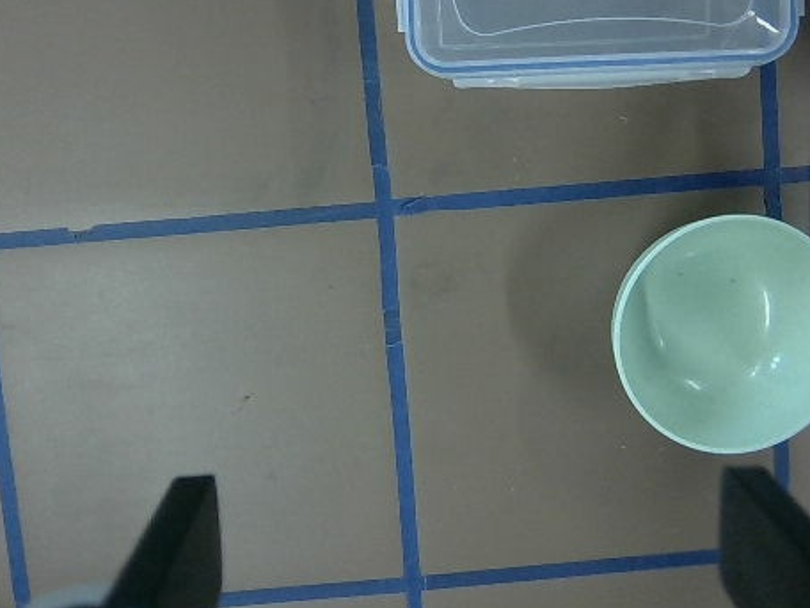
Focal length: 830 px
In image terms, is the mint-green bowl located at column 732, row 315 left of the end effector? No.
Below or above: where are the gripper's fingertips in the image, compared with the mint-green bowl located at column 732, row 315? The gripper's fingertips appear below the mint-green bowl located at column 732, row 315 in the image.
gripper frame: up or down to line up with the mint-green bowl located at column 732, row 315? You'd move down.
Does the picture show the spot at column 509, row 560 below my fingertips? Yes.
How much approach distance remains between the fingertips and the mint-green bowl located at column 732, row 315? About 337 mm, forward only.
